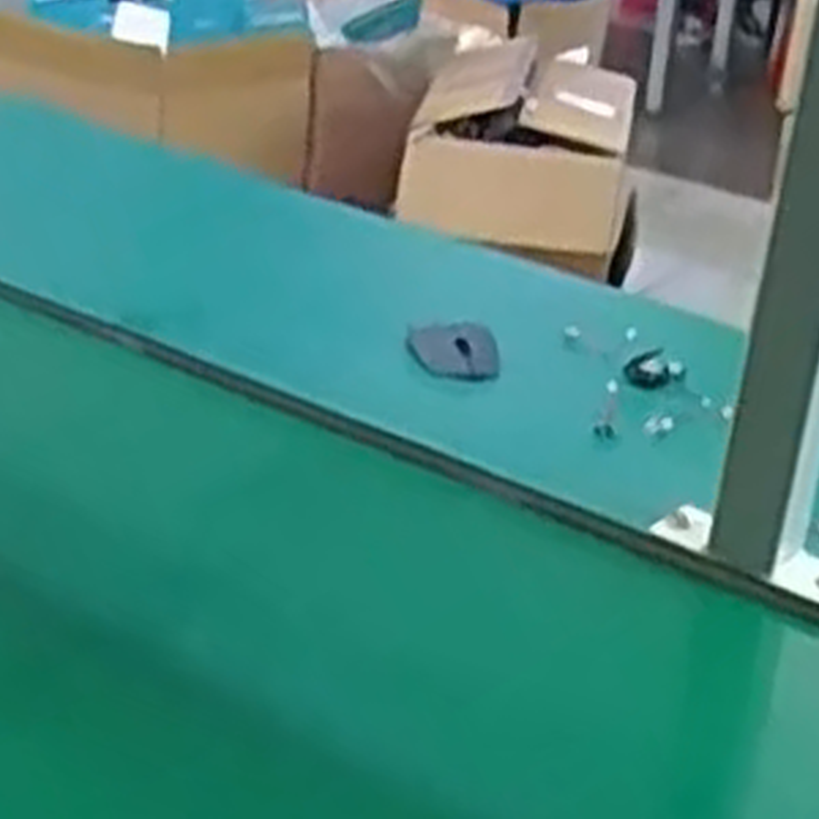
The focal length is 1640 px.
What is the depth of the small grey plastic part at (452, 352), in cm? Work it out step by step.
Opposite edges: (406, 349), (499, 350)
Physical span ≈ 6.0 cm
Span in the image = √((499 - 406)² + (350 - 349)²) = 93 px
Depth = focal length × physical span / span in the image = 1640 × 6.0 / 93 = 105.8 cm
